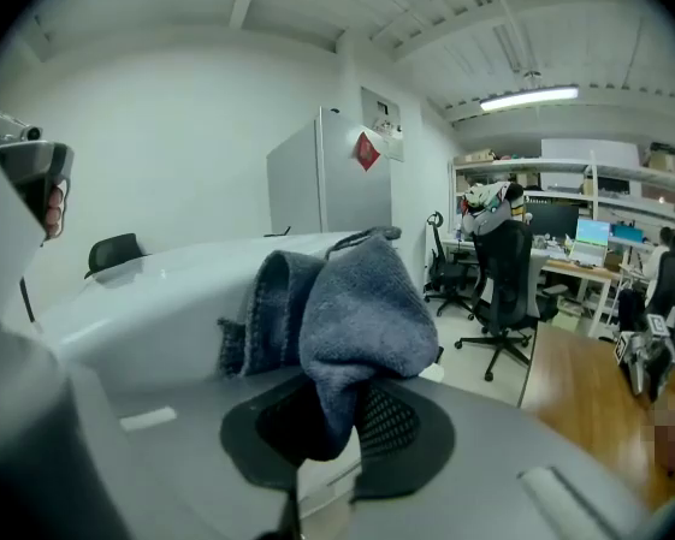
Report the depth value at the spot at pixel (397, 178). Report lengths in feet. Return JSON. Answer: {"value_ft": 4.8}
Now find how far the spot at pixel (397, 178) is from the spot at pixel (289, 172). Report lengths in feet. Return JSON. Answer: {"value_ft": 3.4}
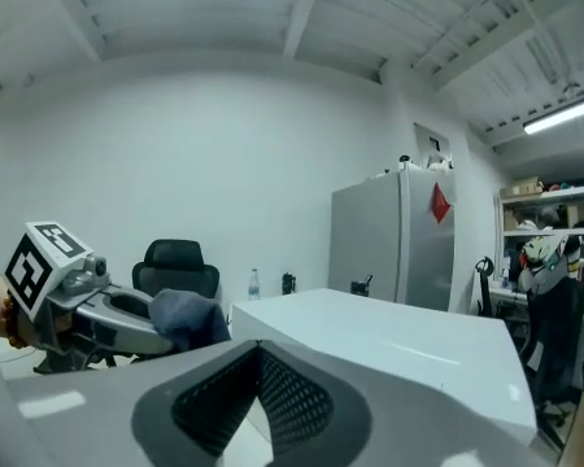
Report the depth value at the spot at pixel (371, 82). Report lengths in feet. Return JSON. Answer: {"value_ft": 5.2}
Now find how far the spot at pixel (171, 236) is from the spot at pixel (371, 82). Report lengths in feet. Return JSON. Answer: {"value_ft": 7.1}
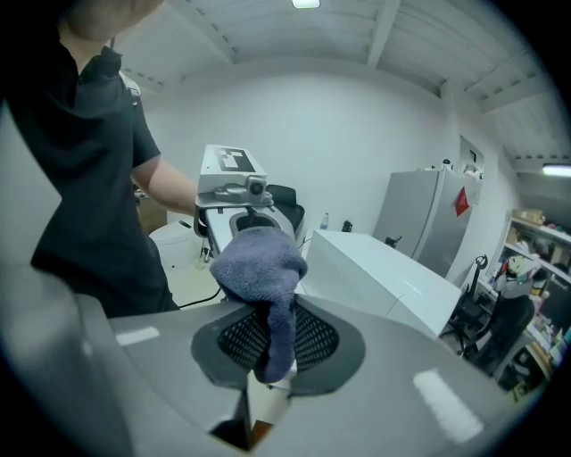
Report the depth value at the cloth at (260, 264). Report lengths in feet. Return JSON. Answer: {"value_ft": 0.3}
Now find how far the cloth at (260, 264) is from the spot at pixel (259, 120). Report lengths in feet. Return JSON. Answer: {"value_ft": 5.4}
